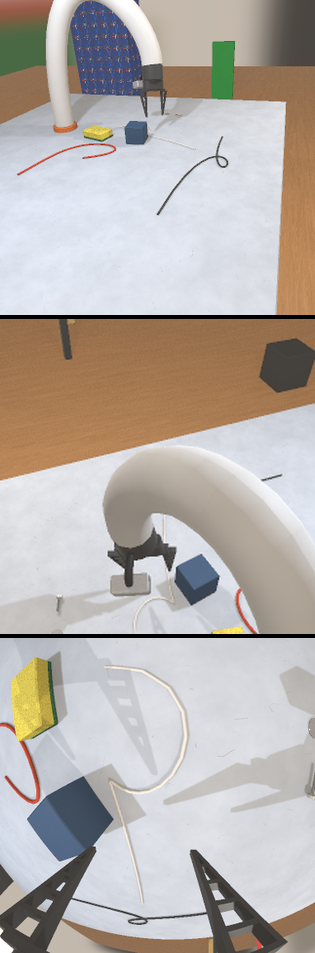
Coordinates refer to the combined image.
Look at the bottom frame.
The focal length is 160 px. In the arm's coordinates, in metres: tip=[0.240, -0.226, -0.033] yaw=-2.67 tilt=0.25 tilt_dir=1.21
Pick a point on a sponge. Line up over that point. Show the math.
Sponge: at (34, 700)
Going straight down, the gripper lands at: (156, 813)
Offset right in the picture ≈ -0.130 m
Offset up in the picture ≈ 0.128 m
Picture right, in the arm's axes = (cos(yaw), sin(yaw)) = (cos(-2.67), sin(-2.67)) = (-0.891, -0.454)
Picture up, in the arm's axes = (-sin(yaw), cos(yaw)) = (0.454, -0.891)
Move = offset right × picture right + offset up × picture up = -0.130 × (-0.891, -0.454) + 0.128 × (0.454, -0.891) = (0.174, -0.055) m
Goal = tip + move = (0.240, -0.226) + (0.174, -0.055) = (0.414, -0.281) m
Distance to move = √(0.174² + (-0.055)²) = 0.182 m
Lined up before moving (within 0.02 m)? 0.182 ≥ 0.02, so no
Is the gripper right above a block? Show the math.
Block: at (70, 819)
Going straight down, the gripper lands at: (156, 813)
Offset right in the picture ≈ -0.068 m
Offset up in the picture ≈ 0.012 m (measured in the arm's xy plane; from this camera angle, the point appears below the landing spot)
Picture right, in the arm's axes = (cos(yaw), sin(yaw)) = (cos(-2.67), sin(-2.67)) = (-0.891, -0.454)
Picture up, in the arm's axes = (-sin(yaw), cos(yaw)) = (0.454, -0.891)
Move = offset right × picture right + offset up × picture up = -0.068 × (-0.891, -0.454) + 0.012 × (0.454, -0.891) = (0.066, 0.020) m
Goal = tip + move = (0.240, -0.226) + (0.066, 0.020) = (0.306, -0.206) m
Distance to move = √(0.066² + 0.020²) = 0.069 m
Lined up (within 0.02 m)? 0.069 ≥ 0.02, so no
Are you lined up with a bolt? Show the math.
Bolt: at (312, 786)
Going straight down, the gripper lands at: (156, 813)
Offset right in the picture ≈ 0.174 m
Offset up in the picture ≈ 0.047 m
Picture right, in the arm's axes = (cos(yaw), sin(yaw)) = (cos(-2.67), sin(-2.67)) = (-0.891, -0.454)
Picture up, in the arm's axes = (-sin(yaw), cos(yaw)) = (0.454, -0.891)
Move = offset right × picture right + offset up × picture up = 0.174 × (-0.891, -0.454) + 0.047 × (0.454, -0.891) = (-0.134, -0.121) m
Goal = tip + move = (0.240, -0.226) + (-0.134, -0.121) = (0.106, -0.347) m
Distance to move = √((-0.134)² + (-0.121)²) = 0.181 m
Lined up (within 0.02 m)? 0.181 ≥ 0.02, so no
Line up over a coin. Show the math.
Coin: at (314, 728)
Going straight down, the gripper lands at: (156, 813)
Offset right in the picture ≈ 0.165 m
Offset up in the picture ≈ 0.109 m
Picture right, in the arm's axes = (cos(yaw), sin(yaw)) = (cos(-2.67), sin(-2.67)) = (-0.891, -0.454)
Picture up, in the arm's axes = (-sin(yaw), cos(yaw)) = (0.454, -0.891)
Move = offset right × picture right + offset up × picture up = 0.165 × (-0.891, -0.454) + 0.109 × (0.454, -0.891) = (-0.098, -0.172) m
Goal = tip + move = (0.240, -0.226) + (-0.098, -0.172) = (0.142, -0.398) m
Distance to move = √((-0.098)² + (-0.172)²) = 0.198 m
Lined up before moving (within 0.02 m)? 0.198 ≥ 0.02, so no
